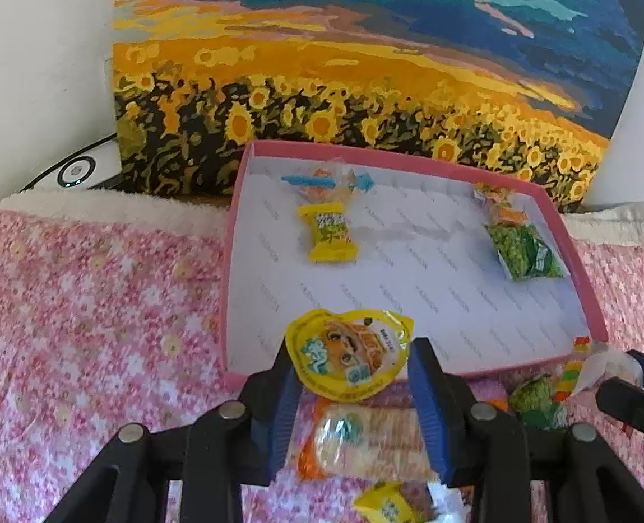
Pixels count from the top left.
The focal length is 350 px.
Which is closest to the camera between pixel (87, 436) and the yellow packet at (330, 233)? pixel (87, 436)
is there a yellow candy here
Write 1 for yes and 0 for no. 1
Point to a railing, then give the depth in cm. Not in this picture
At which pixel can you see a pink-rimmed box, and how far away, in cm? (581, 278), 23.4cm
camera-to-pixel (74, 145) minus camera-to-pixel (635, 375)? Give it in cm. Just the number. 13.9
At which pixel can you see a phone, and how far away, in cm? No phone visible
